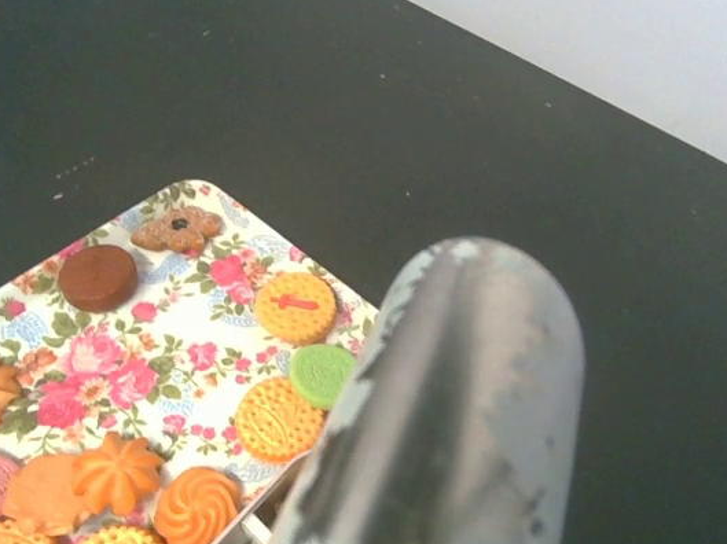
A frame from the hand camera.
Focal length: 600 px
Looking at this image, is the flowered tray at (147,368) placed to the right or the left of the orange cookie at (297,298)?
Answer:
left
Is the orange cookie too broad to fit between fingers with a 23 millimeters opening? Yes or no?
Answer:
yes
